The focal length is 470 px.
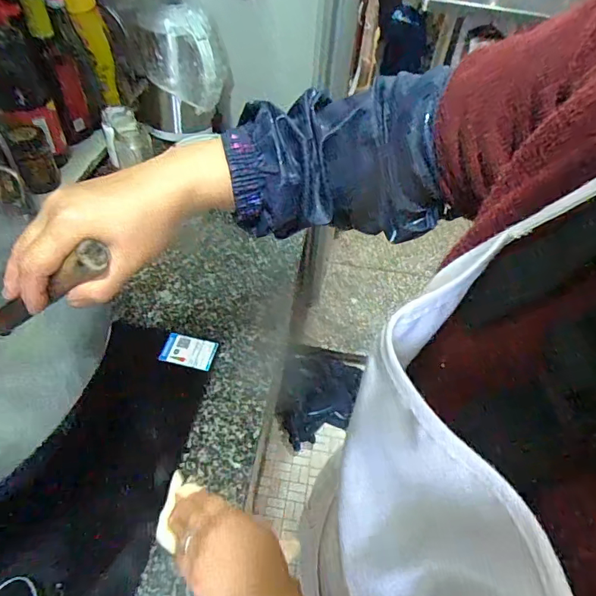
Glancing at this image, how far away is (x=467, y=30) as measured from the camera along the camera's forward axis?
229.5cm

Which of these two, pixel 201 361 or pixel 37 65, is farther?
pixel 37 65

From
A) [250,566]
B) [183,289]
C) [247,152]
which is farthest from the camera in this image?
[183,289]

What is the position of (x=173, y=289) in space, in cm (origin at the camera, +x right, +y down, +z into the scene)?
(-18.3, -1.3, 68.9)

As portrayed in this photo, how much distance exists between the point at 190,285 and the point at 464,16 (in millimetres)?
2220

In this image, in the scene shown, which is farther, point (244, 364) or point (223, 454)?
point (244, 364)

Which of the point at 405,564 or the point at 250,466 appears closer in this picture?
the point at 405,564

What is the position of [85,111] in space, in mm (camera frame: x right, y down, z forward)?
(-379, -333, 832)

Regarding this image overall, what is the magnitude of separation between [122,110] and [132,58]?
0.105 m

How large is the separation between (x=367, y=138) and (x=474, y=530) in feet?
0.829

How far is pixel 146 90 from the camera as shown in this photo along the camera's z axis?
2.855ft

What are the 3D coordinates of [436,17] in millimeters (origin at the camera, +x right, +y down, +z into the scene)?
(634, -1280, 2128)

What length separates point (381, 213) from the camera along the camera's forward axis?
35.8 centimetres

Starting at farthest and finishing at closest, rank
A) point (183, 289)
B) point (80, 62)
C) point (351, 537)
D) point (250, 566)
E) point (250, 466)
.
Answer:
point (80, 62)
point (183, 289)
point (250, 466)
point (250, 566)
point (351, 537)

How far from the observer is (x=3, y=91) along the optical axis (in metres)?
0.701

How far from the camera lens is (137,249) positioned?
31.5 cm

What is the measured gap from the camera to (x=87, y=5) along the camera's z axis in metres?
0.779

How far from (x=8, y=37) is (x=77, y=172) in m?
0.218

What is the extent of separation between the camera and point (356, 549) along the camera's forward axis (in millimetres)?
229

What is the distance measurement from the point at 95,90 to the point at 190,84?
0.173 m

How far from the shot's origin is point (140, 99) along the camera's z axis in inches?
34.75

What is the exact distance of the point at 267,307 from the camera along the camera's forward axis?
0.681m

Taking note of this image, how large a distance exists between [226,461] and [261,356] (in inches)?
5.90
